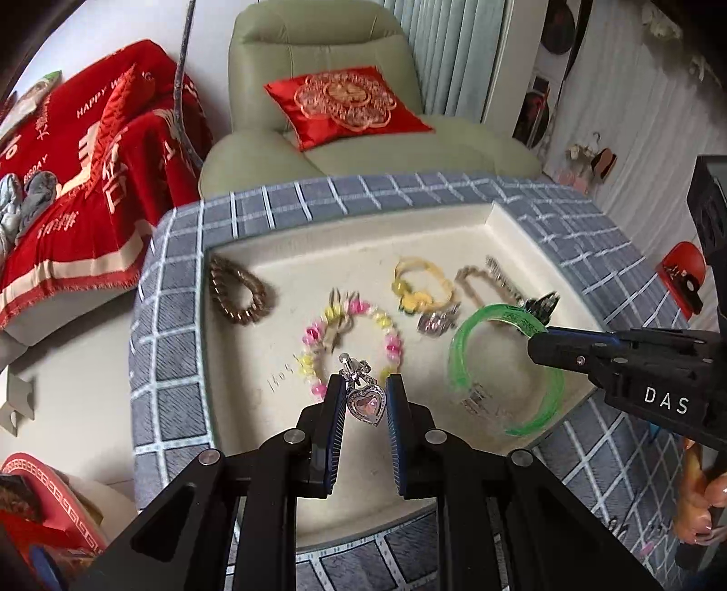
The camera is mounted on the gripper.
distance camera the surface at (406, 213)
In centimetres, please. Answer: 24.1 cm
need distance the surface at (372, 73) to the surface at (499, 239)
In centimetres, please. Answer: 88.7 cm
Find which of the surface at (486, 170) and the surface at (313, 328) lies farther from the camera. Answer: the surface at (486, 170)
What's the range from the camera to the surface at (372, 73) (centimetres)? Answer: 72.4 cm
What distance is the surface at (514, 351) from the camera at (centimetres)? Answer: 19.2 cm
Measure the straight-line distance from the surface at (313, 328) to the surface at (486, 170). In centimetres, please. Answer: 67.7 cm
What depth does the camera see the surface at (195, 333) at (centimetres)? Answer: 18.2 cm
